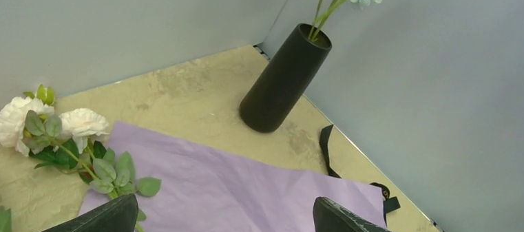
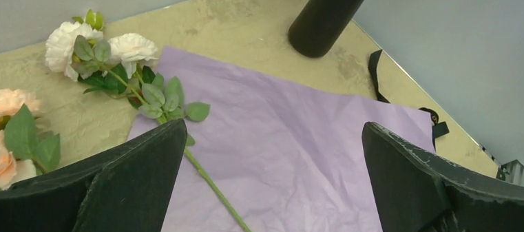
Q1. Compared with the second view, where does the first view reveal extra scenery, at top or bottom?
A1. Top.

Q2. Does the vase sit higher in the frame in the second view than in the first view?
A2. Yes.

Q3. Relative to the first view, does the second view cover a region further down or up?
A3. Down.

